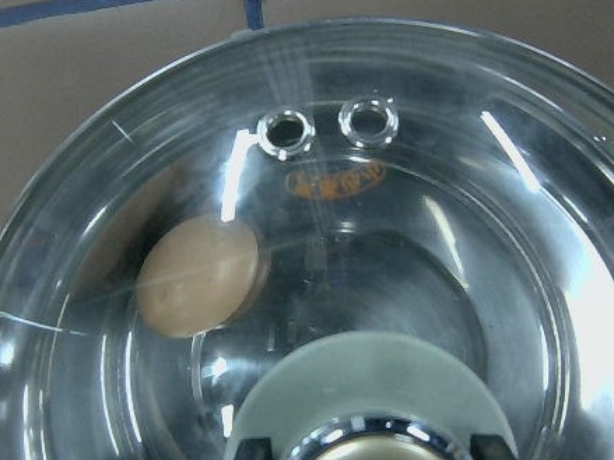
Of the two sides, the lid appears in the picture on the right.
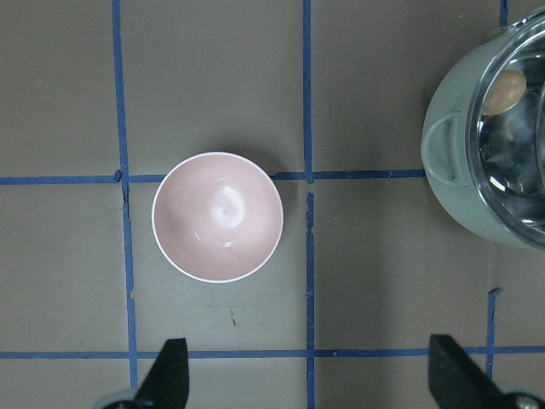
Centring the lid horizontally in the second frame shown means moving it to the left.
